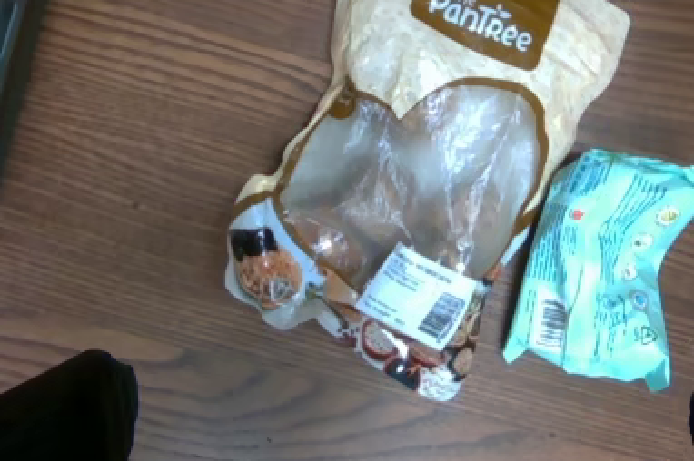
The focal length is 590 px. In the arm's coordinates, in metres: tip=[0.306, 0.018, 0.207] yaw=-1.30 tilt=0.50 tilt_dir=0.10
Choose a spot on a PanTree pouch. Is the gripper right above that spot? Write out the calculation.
PanTree pouch: at (376, 229)
Going straight down, the gripper lands at: (369, 264)
Error right in the picture ≈ 0.003 m
Error up in the picture ≈ 0.017 m
Picture right, in the arm's axes = (cos(yaw), sin(yaw)) = (cos(-1.30), sin(-1.30)) = (0.267, -0.964)
Picture up, in the arm's axes = (-sin(yaw), cos(yaw)) = (0.964, 0.267)
Move = error right × picture right + error up × picture up = 0.003 × (0.267, -0.964) + 0.017 × (0.964, 0.267) = (0.017, 0.002) m
Goal = tip + move = (0.306, 0.018) + (0.017, 0.002) = (0.323, 0.020) m
Length of the move = √(0.017² + 0.002²) = 0.017 m
Lined up (within 0.02 m)? 0.017 < 0.02, so yes
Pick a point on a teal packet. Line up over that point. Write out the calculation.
Teal packet: at (627, 200)
Going straight down, the gripper lands at: (369, 264)
Error right in the picture ≈ 0.124 m
Error up in the picture ≈ 0.032 m
Picture right, in the arm's axes = (cos(yaw), sin(yaw)) = (cos(-1.30), sin(-1.30)) = (0.267, -0.964)
Picture up, in the arm's axes = (-sin(yaw), cos(yaw)) = (0.964, 0.267)
Move = error right × picture right + error up × picture up = 0.124 × (0.267, -0.964) + 0.032 × (0.964, 0.267) = (0.064, -0.111) m
Goal = tip + move = (0.306, 0.018) + (0.064, -0.111) = (0.370, -0.093) m
Length of the move = √(0.064² + (-0.111)²) = 0.128 m
Lined up already (within 0.02 m)? 0.128 ≥ 0.02, so no
